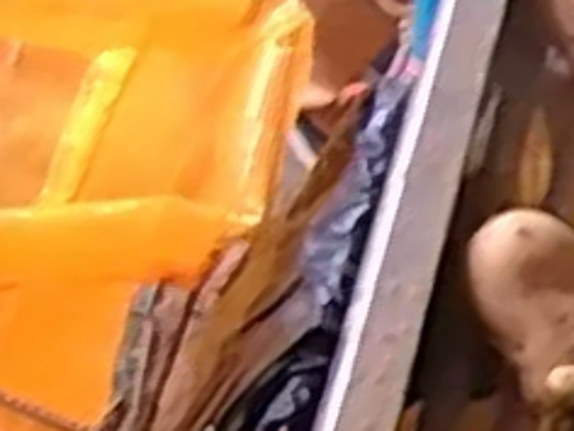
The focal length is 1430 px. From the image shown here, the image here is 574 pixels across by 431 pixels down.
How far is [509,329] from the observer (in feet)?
2.042

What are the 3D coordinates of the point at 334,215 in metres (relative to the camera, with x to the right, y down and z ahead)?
(0.026, 0.000, 0.809)

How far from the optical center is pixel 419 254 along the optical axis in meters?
0.604

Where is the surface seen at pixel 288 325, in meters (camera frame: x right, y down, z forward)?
(0.000, 0.059, 0.783)

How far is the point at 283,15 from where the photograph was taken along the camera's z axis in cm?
87.5

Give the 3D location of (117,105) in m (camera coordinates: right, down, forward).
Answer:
(-0.125, -0.081, 1.057)

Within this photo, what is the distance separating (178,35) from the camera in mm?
914

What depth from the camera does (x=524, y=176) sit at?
0.698 metres

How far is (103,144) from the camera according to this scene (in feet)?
3.463

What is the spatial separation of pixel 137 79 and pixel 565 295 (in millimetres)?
503

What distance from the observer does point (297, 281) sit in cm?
80.9

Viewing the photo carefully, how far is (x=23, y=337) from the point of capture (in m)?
1.010

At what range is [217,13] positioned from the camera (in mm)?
911
